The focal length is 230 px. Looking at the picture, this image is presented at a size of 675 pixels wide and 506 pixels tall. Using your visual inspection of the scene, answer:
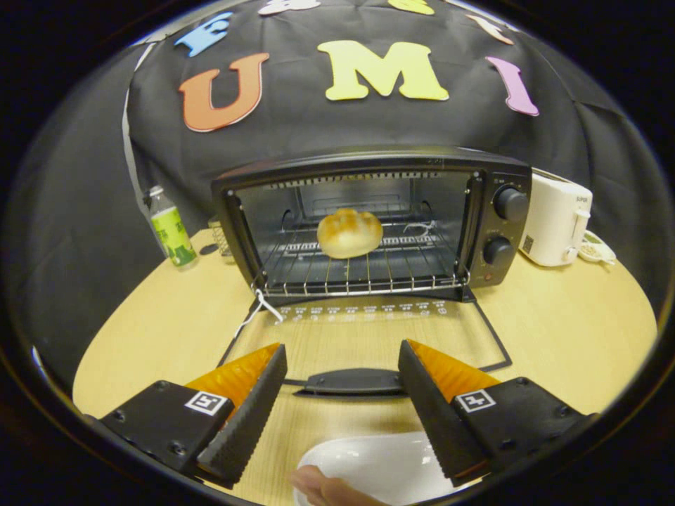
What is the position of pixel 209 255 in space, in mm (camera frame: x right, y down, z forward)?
(-297, 4, 479)

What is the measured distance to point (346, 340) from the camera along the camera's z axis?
0.23 meters

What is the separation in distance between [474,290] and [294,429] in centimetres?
28.2

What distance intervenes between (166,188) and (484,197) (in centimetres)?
82.5

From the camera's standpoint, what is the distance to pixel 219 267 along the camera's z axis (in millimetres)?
419

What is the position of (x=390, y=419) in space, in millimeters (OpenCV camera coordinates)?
(43, 155, 136)

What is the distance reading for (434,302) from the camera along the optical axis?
262 millimetres

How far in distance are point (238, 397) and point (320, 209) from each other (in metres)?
0.38

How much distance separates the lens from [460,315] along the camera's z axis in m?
0.23

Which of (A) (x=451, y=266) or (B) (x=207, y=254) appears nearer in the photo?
(A) (x=451, y=266)

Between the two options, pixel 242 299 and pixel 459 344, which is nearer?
pixel 459 344

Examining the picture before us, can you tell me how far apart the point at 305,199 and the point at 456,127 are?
0.48 metres

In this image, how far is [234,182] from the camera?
195mm

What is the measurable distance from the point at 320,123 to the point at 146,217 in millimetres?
681

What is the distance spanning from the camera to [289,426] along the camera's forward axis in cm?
13.8

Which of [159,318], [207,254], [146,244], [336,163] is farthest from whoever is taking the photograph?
[146,244]

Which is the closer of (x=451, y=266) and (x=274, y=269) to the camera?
(x=451, y=266)

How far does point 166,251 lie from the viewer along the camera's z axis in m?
0.38

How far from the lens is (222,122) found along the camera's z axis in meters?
0.49

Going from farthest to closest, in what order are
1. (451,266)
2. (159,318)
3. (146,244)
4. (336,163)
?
(146,244), (159,318), (451,266), (336,163)

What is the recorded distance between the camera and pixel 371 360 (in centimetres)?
19.8

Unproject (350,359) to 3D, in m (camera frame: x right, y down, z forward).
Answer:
(0.012, 0.119, 0.203)

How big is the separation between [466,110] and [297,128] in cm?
47.5
